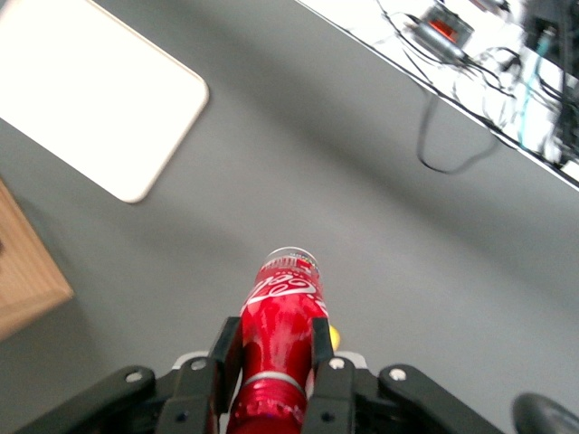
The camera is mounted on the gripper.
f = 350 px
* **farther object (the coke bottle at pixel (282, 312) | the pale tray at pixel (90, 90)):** The pale tray
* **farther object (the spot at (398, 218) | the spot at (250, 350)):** The spot at (398, 218)
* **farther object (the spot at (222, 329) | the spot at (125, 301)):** The spot at (125, 301)
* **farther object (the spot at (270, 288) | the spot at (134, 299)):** The spot at (134, 299)
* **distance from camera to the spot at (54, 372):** 0.658 meters
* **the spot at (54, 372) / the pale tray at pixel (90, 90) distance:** 0.536 meters
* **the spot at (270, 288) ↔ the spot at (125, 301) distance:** 0.584 meters
